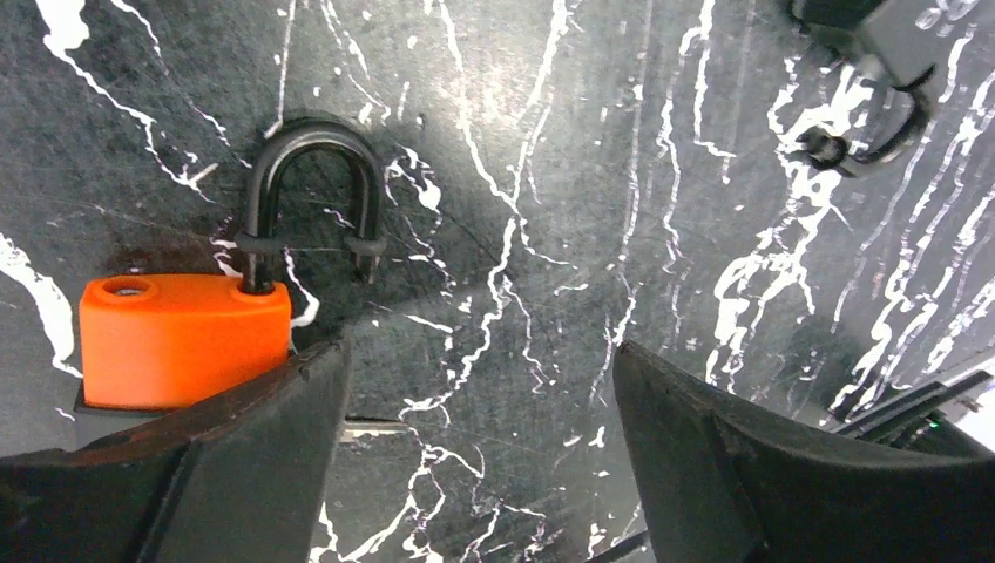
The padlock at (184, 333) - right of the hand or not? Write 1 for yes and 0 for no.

0

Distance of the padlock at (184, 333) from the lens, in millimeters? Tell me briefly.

Roughly 111 millimetres.

